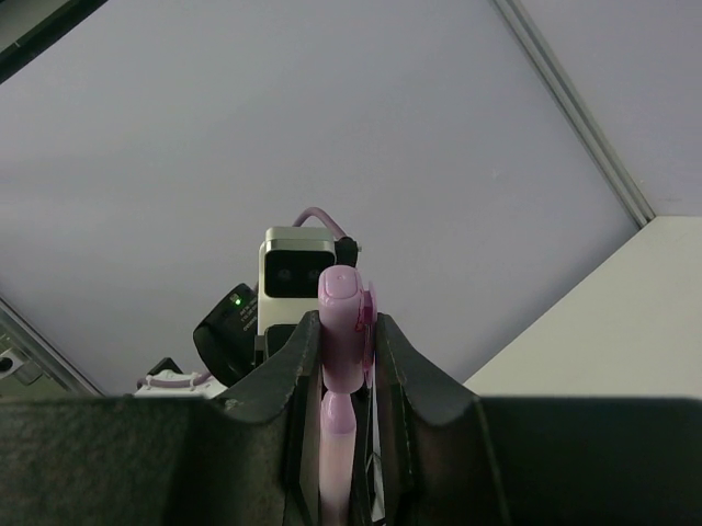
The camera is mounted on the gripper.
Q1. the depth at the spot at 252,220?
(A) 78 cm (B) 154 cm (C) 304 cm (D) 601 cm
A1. A

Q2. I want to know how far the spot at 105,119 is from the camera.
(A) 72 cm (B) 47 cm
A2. A

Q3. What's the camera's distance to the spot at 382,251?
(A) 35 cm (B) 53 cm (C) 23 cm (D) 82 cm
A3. D

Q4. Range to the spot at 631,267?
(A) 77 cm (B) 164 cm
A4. A

